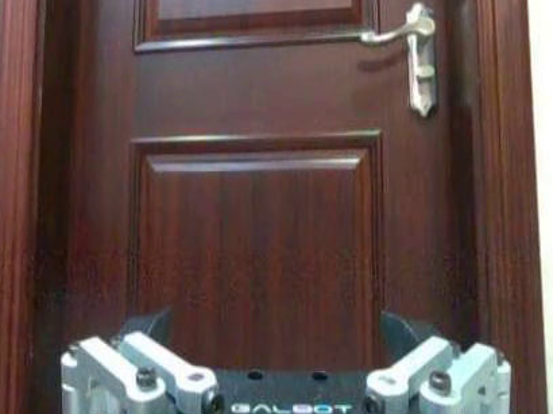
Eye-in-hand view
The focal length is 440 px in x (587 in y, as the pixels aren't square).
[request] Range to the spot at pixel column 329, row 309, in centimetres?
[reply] 73.0 centimetres.
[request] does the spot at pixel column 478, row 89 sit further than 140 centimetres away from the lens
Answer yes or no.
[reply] No.
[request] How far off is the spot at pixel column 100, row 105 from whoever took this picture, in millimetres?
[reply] 782 millimetres.
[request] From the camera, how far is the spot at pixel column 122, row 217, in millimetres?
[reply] 768 millimetres.
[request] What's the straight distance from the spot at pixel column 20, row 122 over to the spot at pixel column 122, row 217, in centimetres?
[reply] 19.9 centimetres.
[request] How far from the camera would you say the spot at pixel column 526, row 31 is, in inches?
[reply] 24.3 inches.
